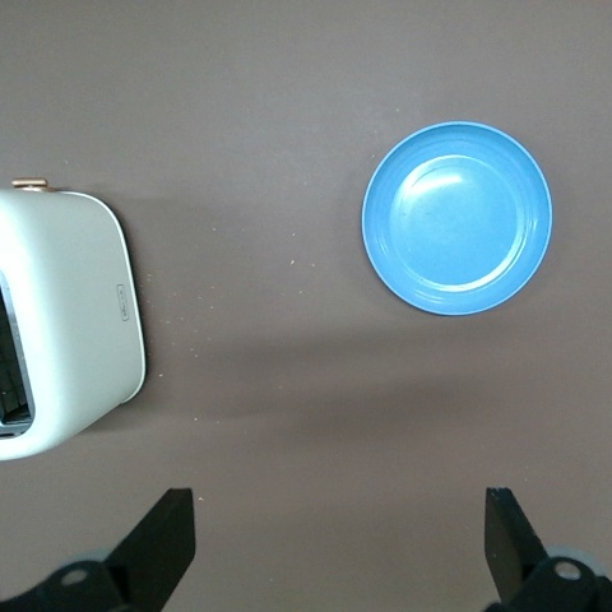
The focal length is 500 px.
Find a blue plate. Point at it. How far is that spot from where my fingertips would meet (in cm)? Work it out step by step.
Where the fingertips would meet: pixel (341, 498), depth ≈ 16.4 cm
Blue plate: pixel (457, 216), depth ≈ 52.6 cm
Forward = object depth - fingertip depth = 52.6 - 16.4 = 36.2 cm
Right of the fingertips ≈ 10.0 cm
Down from the fingertips ≈ -16.4 cm
Distance = √(forward² + right² + down²) = √(36.2² + 10.0² + (-16.4)²) = 41.0 cm
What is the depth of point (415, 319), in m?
0.552
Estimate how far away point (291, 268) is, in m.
0.540
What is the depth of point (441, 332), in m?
0.555
